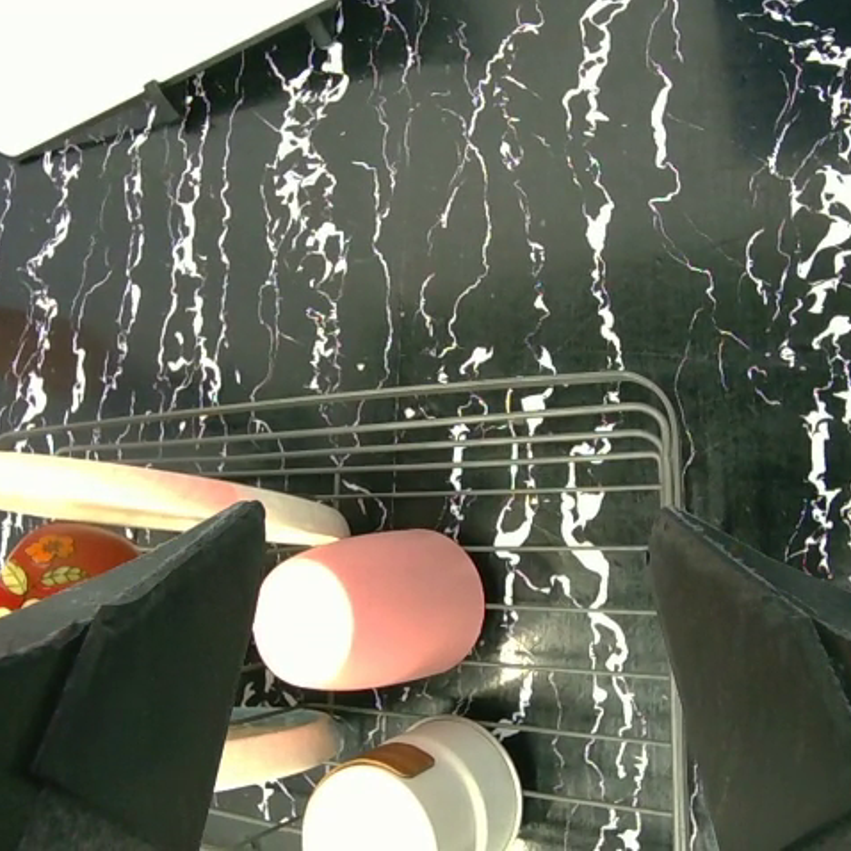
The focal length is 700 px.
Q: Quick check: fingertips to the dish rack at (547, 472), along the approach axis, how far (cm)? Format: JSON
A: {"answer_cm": 15}
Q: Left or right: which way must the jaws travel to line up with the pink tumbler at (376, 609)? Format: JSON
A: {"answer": "left"}
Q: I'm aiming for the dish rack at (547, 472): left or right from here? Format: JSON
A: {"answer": "right"}
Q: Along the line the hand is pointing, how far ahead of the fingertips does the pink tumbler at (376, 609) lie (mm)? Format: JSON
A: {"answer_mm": 48}
